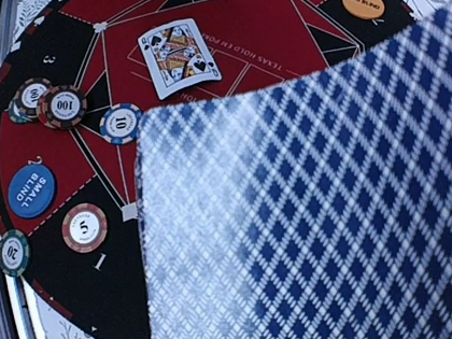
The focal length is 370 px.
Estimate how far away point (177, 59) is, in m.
0.317
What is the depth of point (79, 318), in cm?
22.9
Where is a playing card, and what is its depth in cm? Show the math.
Location: (180, 62)
Edge pixels: (148, 68), (207, 46)
Apparent span = sqrt((207 - 148)^2 + (68 - 46)^2) = 63 px
Actual span ≈ 5.9 cm
Depth = focal length * actual span / apparent span = 370 * 5.9 / 63 = 34.7 cm
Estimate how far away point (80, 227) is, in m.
0.256
